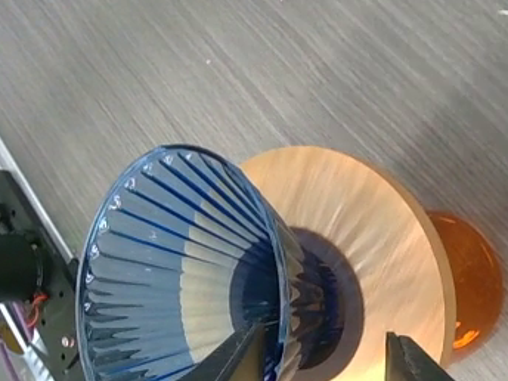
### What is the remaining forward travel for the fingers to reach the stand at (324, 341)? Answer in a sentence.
That'd be 3.4 cm.

